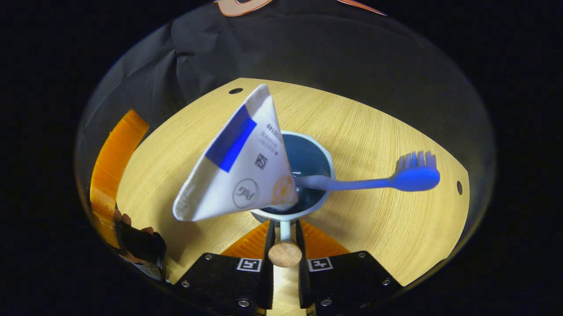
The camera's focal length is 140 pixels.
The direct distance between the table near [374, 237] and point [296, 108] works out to 35.5 centimetres.
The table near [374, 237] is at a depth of 14.9 centimetres.
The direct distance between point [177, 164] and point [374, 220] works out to 42.6 centimetres.
